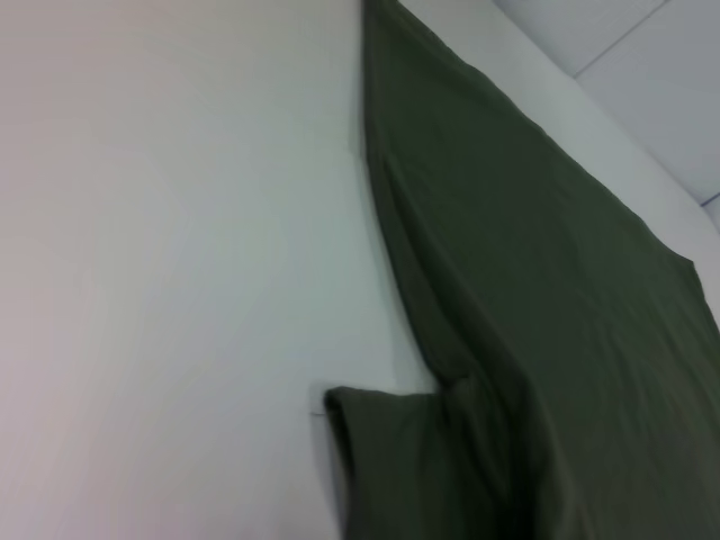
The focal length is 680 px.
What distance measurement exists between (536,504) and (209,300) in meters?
0.144

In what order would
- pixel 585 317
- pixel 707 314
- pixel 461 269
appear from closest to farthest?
1. pixel 461 269
2. pixel 585 317
3. pixel 707 314

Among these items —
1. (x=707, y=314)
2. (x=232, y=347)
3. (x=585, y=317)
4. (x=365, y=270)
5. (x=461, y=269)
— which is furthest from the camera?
(x=707, y=314)

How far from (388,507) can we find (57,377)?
118mm

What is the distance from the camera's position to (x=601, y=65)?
957 millimetres

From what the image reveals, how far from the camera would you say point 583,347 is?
0.437 meters

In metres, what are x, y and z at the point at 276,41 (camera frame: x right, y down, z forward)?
(-0.042, -0.129, 0.382)

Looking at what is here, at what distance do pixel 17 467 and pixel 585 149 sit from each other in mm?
728

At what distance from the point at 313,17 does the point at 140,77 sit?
0.626ft

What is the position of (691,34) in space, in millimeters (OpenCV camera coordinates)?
(452, -321, 924)

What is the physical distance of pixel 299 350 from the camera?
0.252m

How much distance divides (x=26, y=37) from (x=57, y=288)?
0.346 ft

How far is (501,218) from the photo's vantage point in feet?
1.524

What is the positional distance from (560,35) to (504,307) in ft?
2.180

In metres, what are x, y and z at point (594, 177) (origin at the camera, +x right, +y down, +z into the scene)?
(0.256, -0.102, 0.730)

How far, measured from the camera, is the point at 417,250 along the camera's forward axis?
349 millimetres

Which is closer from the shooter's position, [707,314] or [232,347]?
[232,347]

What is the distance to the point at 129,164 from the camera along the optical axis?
0.801 feet

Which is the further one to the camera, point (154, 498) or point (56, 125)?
point (56, 125)

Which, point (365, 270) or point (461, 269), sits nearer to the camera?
point (365, 270)

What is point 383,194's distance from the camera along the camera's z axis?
0.362 metres

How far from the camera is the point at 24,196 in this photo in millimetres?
205

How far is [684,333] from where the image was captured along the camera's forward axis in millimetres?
619
